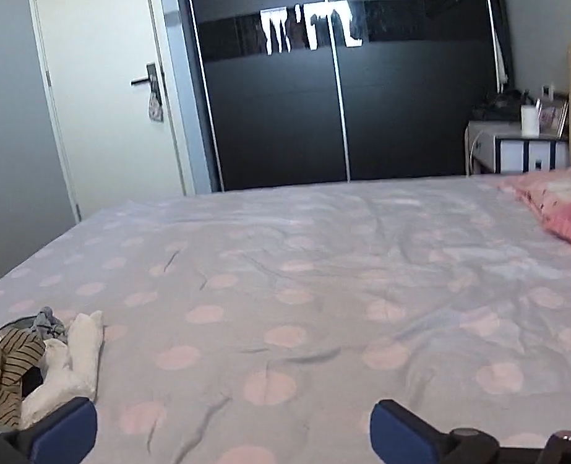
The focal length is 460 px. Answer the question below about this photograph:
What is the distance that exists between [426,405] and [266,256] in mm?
611

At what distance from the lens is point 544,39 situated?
1.827 meters

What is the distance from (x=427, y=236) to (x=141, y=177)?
202.5 centimetres

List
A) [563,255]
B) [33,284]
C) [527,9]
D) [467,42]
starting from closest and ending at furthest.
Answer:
[563,255], [33,284], [527,9], [467,42]

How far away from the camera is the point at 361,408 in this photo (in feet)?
1.824

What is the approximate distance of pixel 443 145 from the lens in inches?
96.59

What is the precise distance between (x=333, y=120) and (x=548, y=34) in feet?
4.156

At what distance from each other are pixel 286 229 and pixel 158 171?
1640 mm

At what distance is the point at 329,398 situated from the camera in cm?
58.5

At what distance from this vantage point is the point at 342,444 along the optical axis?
500 millimetres

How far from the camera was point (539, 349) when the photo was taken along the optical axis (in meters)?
0.620

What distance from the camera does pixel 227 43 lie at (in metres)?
2.468

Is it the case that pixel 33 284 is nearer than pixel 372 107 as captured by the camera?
Yes

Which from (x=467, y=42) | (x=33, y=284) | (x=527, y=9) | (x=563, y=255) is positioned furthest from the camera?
(x=467, y=42)

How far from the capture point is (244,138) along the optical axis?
2.641 m

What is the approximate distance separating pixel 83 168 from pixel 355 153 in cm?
165.9

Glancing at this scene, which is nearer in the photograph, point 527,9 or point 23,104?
point 527,9

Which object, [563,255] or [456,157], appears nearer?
[563,255]

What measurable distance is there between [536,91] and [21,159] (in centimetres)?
279.5

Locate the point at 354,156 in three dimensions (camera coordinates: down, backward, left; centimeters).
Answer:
(-42.3, -256.5, -38.6)

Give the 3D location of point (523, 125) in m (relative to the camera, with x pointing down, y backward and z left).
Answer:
(-0.468, -1.728, -0.997)

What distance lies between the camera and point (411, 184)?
1.599 meters

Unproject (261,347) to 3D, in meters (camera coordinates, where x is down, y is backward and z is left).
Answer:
(0.182, -0.719, 0.036)
